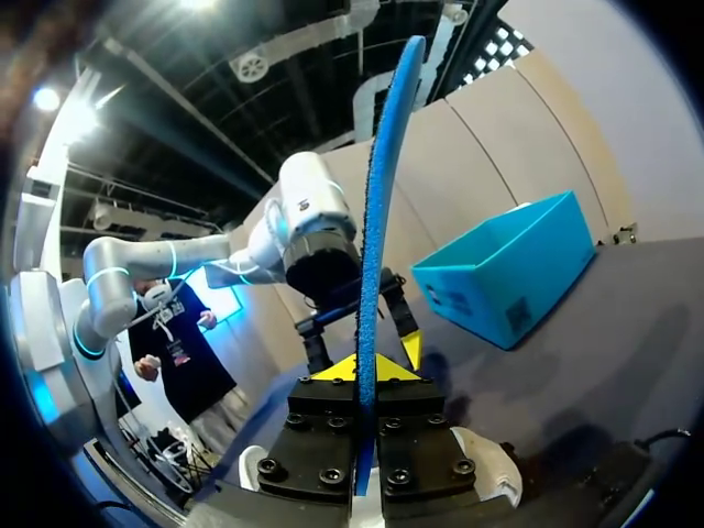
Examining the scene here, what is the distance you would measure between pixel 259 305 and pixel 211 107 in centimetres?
352.3

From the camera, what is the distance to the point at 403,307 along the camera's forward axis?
237mm

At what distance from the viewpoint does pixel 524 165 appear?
4.769 ft

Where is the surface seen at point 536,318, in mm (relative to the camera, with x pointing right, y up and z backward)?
(260, -74, -284)

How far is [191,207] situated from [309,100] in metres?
3.733

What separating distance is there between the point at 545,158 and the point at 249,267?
7.109 feet

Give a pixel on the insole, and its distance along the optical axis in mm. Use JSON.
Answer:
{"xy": [385, 165], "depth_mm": 73}

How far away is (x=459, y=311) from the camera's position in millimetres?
421

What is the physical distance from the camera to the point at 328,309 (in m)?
0.263

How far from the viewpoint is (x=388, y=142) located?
0.231 ft

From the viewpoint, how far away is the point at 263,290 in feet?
6.345

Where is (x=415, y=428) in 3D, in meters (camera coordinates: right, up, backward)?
(0.015, -0.052, -0.062)

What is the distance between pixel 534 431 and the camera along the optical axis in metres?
0.137

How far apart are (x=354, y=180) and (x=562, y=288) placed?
1.653 m

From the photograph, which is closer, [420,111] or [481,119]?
[481,119]

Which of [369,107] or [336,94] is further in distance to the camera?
[369,107]

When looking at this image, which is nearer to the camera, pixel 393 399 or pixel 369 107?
pixel 393 399

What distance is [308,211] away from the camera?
0.286 meters
